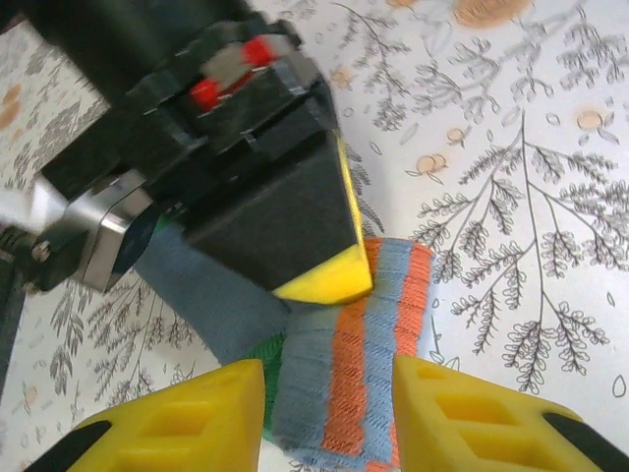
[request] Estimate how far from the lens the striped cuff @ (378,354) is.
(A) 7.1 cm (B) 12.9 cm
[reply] (B) 12.9 cm
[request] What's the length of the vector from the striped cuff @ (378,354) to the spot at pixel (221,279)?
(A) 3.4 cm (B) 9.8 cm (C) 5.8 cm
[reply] (B) 9.8 cm
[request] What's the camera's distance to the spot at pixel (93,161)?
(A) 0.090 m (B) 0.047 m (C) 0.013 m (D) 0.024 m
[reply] (A) 0.090 m
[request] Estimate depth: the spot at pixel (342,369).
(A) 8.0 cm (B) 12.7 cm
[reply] (B) 12.7 cm
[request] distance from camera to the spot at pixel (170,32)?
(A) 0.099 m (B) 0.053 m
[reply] (A) 0.099 m
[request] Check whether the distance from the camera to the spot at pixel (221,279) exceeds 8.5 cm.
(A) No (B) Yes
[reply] (B) Yes
